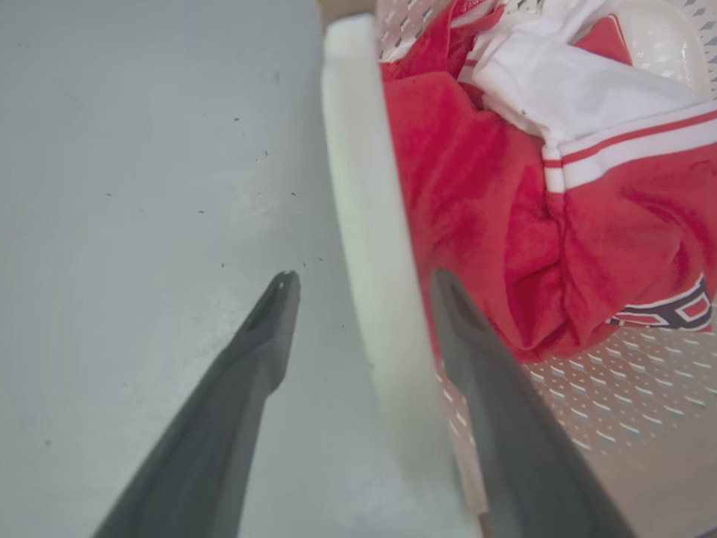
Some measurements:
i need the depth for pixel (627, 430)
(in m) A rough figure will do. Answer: About 0.17 meters
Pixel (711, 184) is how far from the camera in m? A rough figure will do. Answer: About 0.17 meters
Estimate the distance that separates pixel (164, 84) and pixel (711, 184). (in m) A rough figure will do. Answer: About 0.29 meters
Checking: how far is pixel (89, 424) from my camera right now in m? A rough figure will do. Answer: About 0.22 meters
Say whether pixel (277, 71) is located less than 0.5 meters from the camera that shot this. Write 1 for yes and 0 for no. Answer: 1
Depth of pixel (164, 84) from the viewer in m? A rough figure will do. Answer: About 0.20 meters
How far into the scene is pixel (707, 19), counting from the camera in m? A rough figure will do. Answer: About 0.21 meters
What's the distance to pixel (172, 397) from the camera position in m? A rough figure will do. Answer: About 0.22 meters
